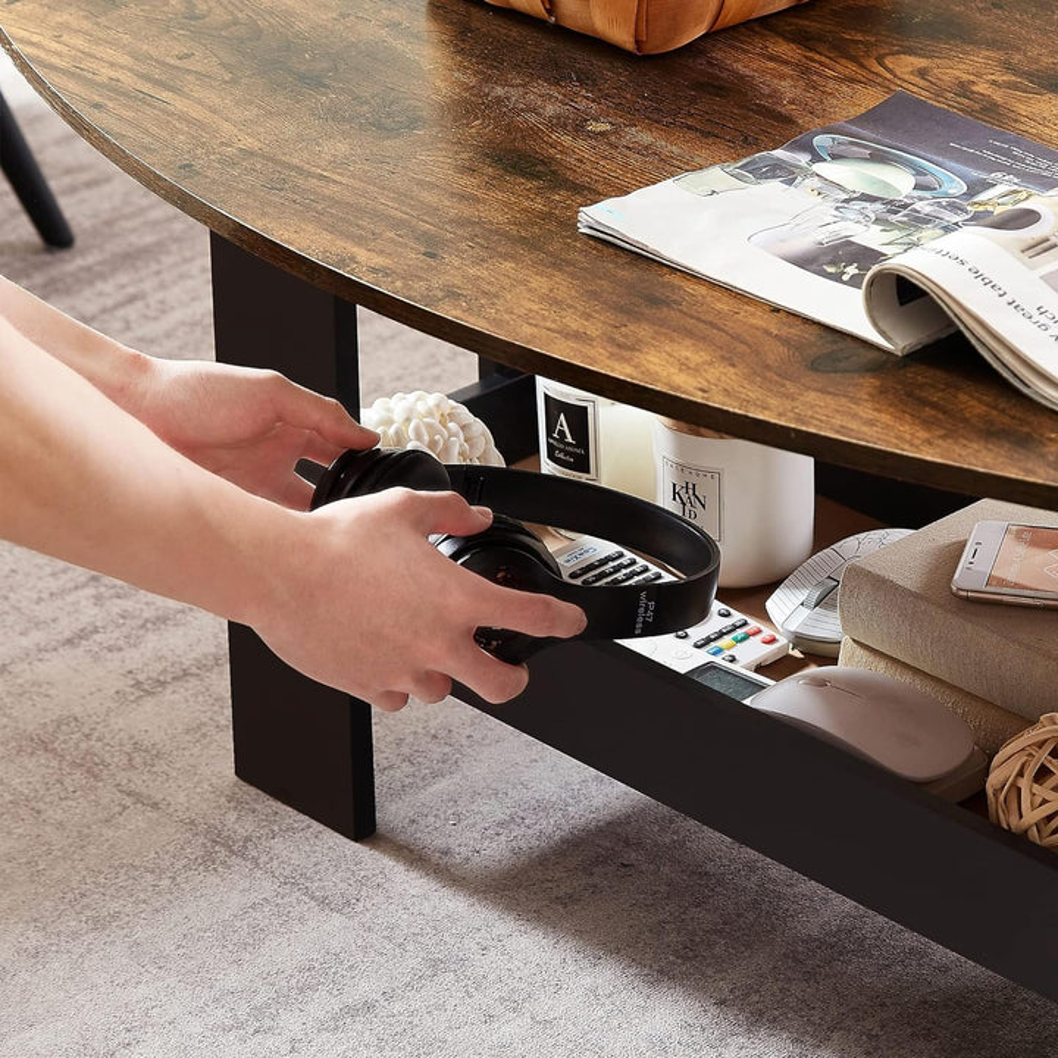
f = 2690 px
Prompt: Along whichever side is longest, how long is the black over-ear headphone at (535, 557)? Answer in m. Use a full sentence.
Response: The object referred to as the black over-ear headphone at (535, 557) is roughly 0.17 metres long.

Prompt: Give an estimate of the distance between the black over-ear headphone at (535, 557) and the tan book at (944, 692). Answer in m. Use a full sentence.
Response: In the real scene, the black over-ear headphone at (535, 557) and the tan book at (944, 692) are separated by 0.30 metres, point to point.

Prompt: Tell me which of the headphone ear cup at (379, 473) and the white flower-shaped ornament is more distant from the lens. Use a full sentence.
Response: Between the headphone ear cup at (379, 473) and the white flower-shaped ornament, the greater distance from the camera belongs to the white flower-shaped ornament.

